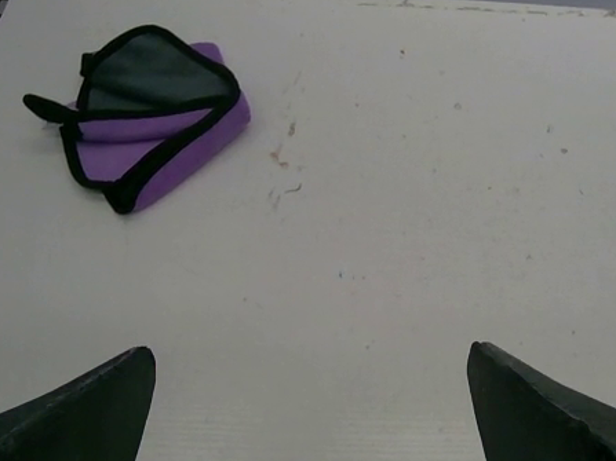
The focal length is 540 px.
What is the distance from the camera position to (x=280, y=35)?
22.42 inches

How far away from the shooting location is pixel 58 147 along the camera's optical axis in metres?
0.496

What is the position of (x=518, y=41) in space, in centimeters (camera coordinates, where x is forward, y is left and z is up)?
(56.6, -22.3, 20.0)

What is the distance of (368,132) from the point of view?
0.503m

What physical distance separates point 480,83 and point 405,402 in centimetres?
33.0

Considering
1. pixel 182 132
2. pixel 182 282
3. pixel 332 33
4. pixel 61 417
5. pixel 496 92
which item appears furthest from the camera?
pixel 332 33

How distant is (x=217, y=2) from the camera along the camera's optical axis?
0.595 metres

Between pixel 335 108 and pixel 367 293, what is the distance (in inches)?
7.63

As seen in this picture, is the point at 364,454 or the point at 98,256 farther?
the point at 98,256

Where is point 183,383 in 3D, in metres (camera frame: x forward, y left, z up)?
(0.386, 0.089, -0.110)

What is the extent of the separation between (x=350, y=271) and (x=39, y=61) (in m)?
0.377

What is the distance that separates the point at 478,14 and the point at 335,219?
1.013 ft

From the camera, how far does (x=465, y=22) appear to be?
22.85 inches

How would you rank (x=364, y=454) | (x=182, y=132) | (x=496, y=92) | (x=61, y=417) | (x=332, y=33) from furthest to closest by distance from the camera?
(x=332, y=33) → (x=496, y=92) → (x=182, y=132) → (x=364, y=454) → (x=61, y=417)

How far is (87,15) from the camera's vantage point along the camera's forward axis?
0.584 m

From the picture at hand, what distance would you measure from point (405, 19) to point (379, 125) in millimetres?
152

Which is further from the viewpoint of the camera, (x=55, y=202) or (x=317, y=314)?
(x=55, y=202)

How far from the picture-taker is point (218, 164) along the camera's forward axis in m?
0.485

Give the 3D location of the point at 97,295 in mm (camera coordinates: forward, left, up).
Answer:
(422, 162, -50)

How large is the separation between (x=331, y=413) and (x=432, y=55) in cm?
37.5

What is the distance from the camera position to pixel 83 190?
18.56 inches

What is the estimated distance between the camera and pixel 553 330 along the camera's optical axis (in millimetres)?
403

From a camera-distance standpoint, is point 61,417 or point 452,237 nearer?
point 61,417
